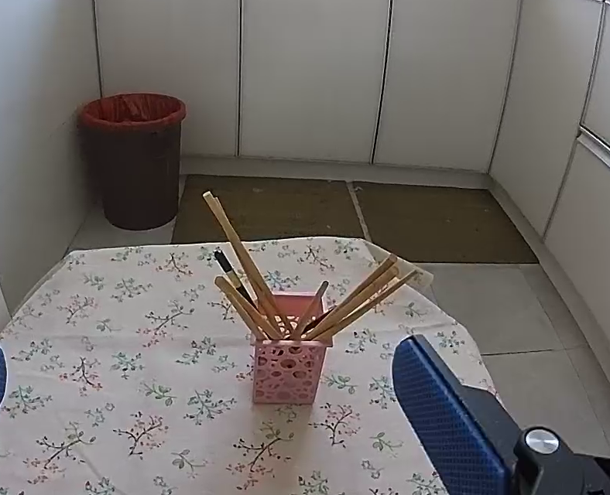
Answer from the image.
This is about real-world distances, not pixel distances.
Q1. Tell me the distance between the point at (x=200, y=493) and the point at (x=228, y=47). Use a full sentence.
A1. The vector from the point at (x=200, y=493) to the point at (x=228, y=47) has a length of 43.3 inches.

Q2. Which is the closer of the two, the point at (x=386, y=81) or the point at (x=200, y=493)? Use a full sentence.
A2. Comparing the point at (x=386, y=81) with the point at (x=200, y=493), the nearer to the camera is the point at (x=200, y=493).

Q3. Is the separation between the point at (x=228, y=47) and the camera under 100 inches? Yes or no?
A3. yes

